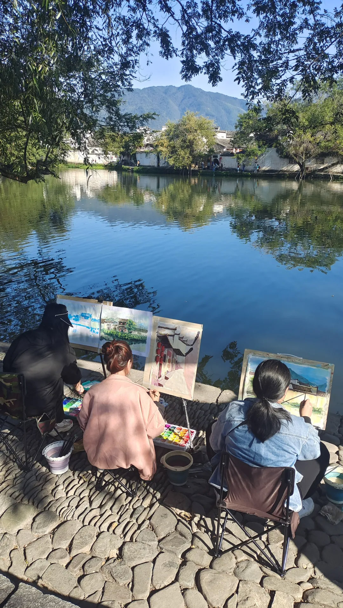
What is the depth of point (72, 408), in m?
4.156
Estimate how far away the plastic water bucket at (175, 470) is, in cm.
317.9
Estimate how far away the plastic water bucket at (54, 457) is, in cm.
323.0
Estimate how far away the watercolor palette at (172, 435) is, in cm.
360.7
